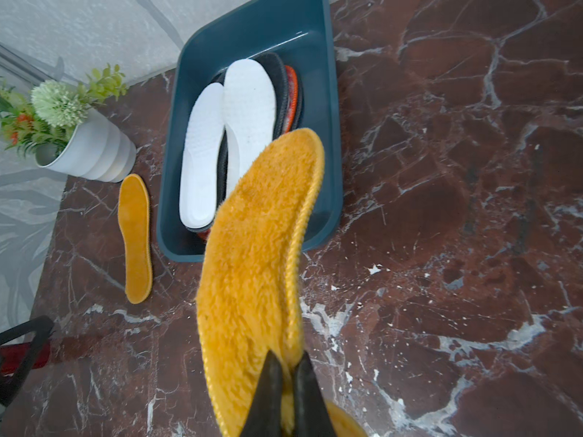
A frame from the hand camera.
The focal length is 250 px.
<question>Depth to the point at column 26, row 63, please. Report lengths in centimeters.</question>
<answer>That's 55.6 cm.</answer>
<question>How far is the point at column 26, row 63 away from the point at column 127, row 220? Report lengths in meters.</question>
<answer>Just about 0.473 m.</answer>
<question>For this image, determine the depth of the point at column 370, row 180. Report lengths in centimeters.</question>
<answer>Somewhere near 30.6 cm.</answer>
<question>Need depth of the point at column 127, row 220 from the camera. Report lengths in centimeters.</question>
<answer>45.1 cm, roughly.</answer>
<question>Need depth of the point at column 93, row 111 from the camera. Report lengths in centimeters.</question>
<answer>Close to 41.6 cm.</answer>
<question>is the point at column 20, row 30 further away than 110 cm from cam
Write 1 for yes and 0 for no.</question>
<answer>0</answer>
